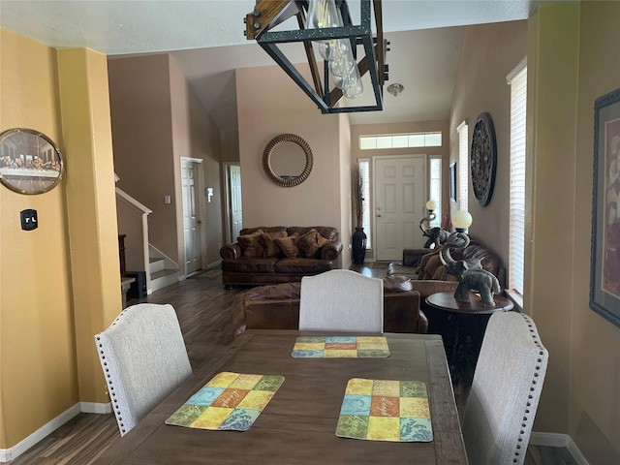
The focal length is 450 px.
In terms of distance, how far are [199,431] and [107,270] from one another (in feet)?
6.40

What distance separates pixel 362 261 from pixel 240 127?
10.7 feet

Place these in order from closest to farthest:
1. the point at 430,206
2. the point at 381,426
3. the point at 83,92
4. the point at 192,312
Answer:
the point at 381,426, the point at 83,92, the point at 430,206, the point at 192,312

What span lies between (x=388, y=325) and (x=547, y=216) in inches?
44.2

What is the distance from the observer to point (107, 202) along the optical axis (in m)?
2.88

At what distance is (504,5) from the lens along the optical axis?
220 centimetres

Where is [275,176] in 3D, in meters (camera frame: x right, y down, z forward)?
(-0.54, -0.88, 7.09)

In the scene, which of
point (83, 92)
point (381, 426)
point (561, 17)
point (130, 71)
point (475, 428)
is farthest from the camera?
point (130, 71)

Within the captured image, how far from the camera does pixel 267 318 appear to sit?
113 inches

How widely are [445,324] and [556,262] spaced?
3.65 ft

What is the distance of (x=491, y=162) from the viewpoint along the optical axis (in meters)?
4.18

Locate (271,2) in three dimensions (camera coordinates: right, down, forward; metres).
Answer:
(-0.09, -0.52, 1.01)

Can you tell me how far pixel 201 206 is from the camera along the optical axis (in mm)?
8156

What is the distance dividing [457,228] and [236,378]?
1863mm

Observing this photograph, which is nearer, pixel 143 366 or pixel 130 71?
pixel 143 366

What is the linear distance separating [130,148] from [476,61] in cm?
527

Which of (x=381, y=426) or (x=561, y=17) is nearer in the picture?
(x=381, y=426)

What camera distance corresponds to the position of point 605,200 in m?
1.87

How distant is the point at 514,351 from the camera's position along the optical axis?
1.24 metres

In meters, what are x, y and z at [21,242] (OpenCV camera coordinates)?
(-1.57, 0.06, 2.46)

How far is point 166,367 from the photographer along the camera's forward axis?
1663mm

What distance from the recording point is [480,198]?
15.8 ft

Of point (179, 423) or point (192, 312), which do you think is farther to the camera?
point (192, 312)
